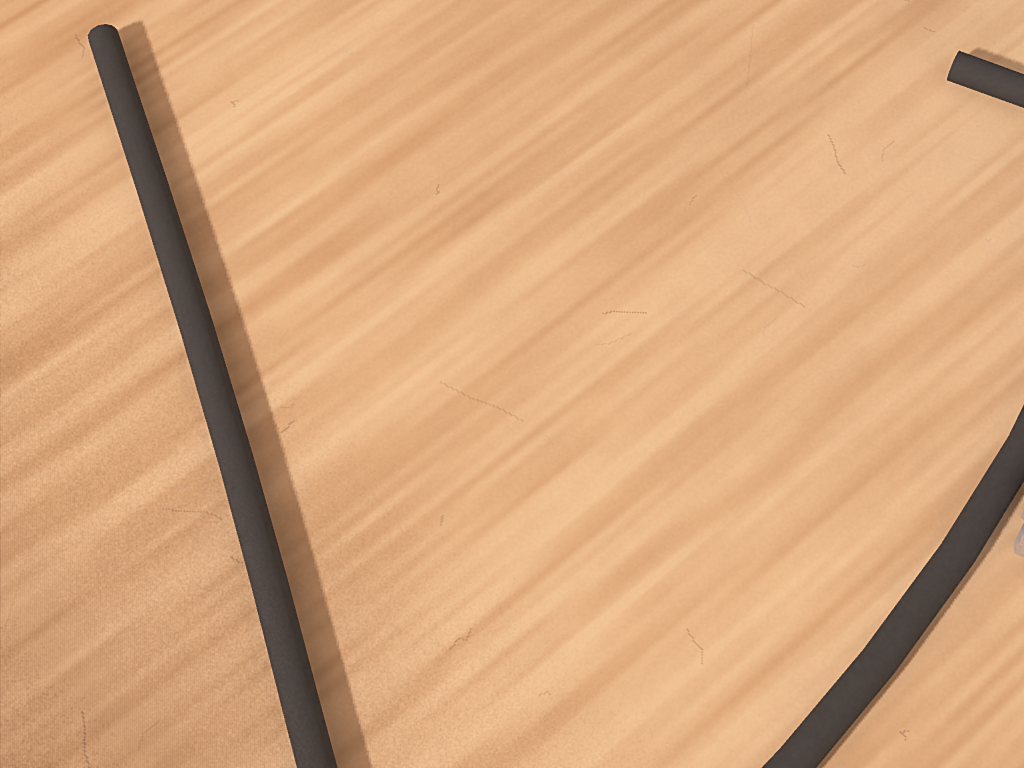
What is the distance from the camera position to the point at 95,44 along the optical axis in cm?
38.2

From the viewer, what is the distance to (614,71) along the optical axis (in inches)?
15.14

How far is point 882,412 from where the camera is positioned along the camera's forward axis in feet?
1.12

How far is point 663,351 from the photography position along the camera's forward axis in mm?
348

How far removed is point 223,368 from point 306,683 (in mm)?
66

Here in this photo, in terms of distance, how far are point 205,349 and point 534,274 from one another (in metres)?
0.07

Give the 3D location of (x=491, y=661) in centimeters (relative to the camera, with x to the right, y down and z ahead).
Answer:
(-0.4, 4.9, 31.5)

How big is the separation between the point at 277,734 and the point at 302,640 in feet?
0.05

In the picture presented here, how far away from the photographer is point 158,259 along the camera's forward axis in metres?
0.35

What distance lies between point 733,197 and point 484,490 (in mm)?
84

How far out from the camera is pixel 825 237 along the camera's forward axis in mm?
361

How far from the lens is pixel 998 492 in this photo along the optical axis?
1.063 ft

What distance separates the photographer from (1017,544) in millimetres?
322

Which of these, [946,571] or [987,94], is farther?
[987,94]

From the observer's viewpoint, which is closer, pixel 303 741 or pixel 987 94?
pixel 303 741

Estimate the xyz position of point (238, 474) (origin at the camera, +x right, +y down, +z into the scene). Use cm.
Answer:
(-5.0, 1.6, 32.7)

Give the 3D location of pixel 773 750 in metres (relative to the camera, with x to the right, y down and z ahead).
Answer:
(0.044, 0.062, 0.306)

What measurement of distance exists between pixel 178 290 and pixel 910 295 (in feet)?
0.47

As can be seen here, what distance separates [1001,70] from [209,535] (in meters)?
0.19

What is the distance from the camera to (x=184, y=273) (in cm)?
35.1
